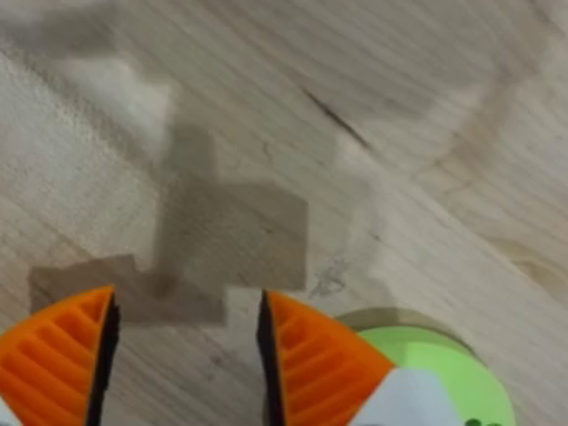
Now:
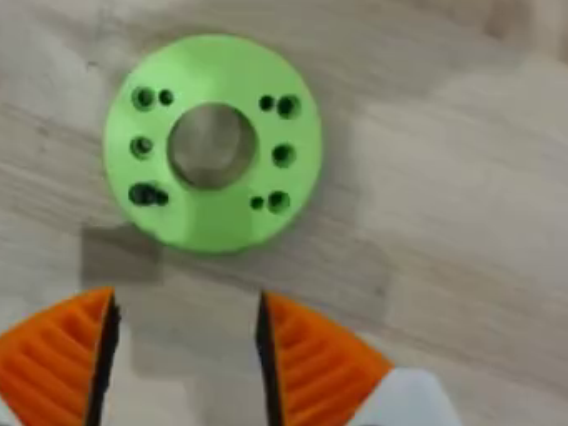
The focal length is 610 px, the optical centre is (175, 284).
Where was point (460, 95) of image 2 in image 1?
out of view
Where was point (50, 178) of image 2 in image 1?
[203, 402]
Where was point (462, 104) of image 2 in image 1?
out of view
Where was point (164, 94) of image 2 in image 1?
hidden
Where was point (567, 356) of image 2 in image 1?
out of view
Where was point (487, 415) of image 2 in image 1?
out of view
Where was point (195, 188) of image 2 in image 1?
out of view
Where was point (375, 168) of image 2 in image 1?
out of view
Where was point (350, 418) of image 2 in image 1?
on the gripper
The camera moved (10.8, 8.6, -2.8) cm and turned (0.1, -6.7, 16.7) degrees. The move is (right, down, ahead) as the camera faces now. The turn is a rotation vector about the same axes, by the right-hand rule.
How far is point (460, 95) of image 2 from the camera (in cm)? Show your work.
In image 1: out of view, so can't triangulate
Depth by eye ≈ 25.8 cm
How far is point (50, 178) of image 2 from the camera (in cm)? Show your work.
In image 1: (203, 402)
Lens distortion: small
Without the rotation = (203, 402) rotated by (-0.1, 6.7, -16.7) degrees = (308, 381)
Shift in x = 308 − 50 = 258 px
Pixels from centre = 308 − 175 = 133 px
Depth = (focal length × move right − pixels from centre × move ahead) ÷ shift = (610 × 10.8 − 133 × (-2.8)) ÷ 258 = (6588 − (-372.4)) ÷ 258 = 6960.4 ÷ 258 = 27.0 cm
